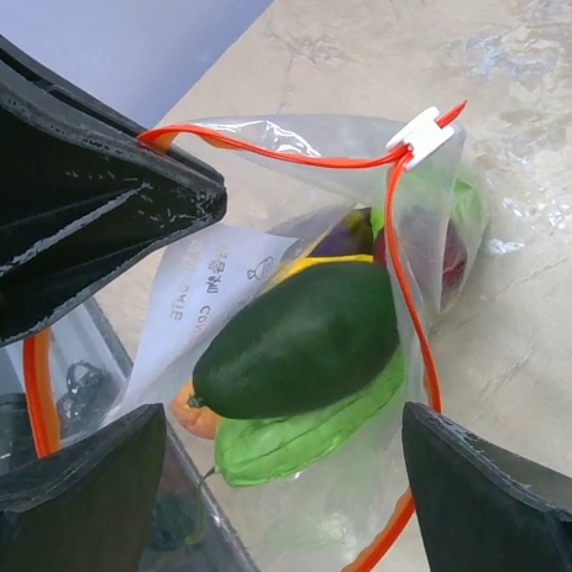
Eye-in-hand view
- the green fruit at column 302, row 350 camera distance (inches): 8
